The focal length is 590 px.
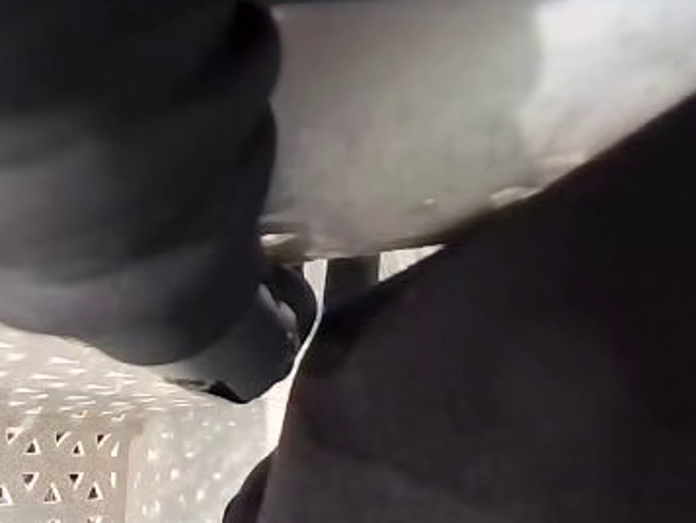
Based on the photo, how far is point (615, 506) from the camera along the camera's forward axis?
82 mm

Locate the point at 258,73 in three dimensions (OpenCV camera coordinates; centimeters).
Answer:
(-0.9, -2.0, 6.1)

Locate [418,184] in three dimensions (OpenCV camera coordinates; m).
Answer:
(0.011, -0.012, 0.092)

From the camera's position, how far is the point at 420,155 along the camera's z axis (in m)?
0.087

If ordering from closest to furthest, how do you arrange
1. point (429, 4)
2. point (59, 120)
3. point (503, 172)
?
point (59, 120) < point (429, 4) < point (503, 172)

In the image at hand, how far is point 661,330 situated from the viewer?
8.4cm

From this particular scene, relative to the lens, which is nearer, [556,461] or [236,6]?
[236,6]

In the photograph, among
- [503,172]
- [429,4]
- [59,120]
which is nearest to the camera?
[59,120]

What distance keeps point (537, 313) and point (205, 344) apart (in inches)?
2.05

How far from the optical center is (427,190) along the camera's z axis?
0.307 feet

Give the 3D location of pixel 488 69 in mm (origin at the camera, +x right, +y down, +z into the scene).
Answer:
(19, -26, 78)

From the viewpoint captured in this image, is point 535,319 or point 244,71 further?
point 535,319

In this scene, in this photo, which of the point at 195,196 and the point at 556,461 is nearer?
the point at 195,196

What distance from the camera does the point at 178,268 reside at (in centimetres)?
7.0

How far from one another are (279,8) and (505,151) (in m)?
0.040

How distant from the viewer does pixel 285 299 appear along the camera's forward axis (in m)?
0.104

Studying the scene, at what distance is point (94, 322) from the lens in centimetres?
7.3

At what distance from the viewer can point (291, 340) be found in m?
0.102

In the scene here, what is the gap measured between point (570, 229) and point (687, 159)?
0.019 meters

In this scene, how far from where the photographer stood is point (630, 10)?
2.91 inches

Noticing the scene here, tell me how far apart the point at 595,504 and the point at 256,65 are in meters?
0.074

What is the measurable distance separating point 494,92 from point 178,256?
4.8 centimetres

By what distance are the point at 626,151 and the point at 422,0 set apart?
4.3 centimetres
